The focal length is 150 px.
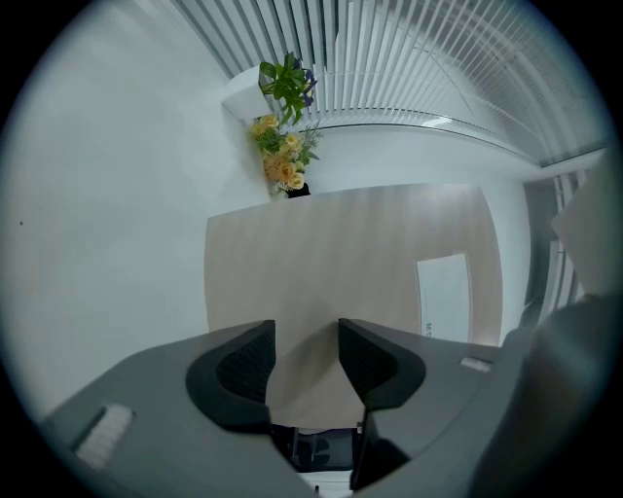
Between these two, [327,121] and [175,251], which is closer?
[175,251]

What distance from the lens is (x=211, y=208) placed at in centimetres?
15.8

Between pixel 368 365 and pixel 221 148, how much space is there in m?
0.282

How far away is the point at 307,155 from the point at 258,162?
0.125m

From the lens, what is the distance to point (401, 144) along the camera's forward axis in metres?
0.420

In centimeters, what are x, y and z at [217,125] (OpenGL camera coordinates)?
(-13.5, 17.4, -15.4)

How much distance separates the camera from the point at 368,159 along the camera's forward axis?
0.497 m

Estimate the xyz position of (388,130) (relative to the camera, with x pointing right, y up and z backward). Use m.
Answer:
(0.239, 0.362, -0.358)

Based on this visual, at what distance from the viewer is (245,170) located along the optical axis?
0.240 m

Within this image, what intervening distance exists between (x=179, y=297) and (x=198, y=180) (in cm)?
12.6

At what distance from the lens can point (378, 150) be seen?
1.523ft

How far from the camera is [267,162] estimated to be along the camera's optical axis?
316 mm

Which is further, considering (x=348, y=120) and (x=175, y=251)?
(x=348, y=120)

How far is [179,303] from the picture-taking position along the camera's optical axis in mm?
101

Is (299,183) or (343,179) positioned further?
(343,179)

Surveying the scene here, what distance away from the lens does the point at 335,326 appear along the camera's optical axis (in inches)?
3.92
